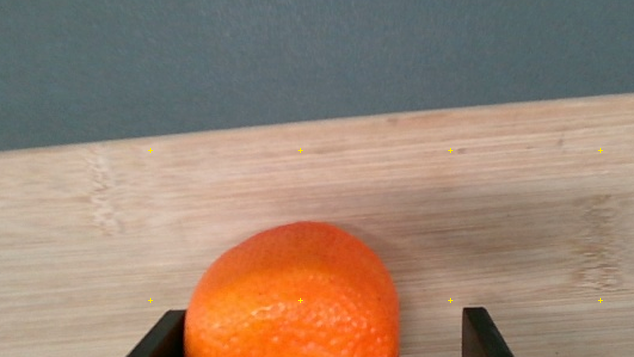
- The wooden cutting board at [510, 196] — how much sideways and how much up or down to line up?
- Right: 0.07 m; up: 0.05 m.
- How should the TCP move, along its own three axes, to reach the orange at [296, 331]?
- Left: 0.01 m; up: 0.02 m; back: 0.04 m.
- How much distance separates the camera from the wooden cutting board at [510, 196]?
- 0.17 m.
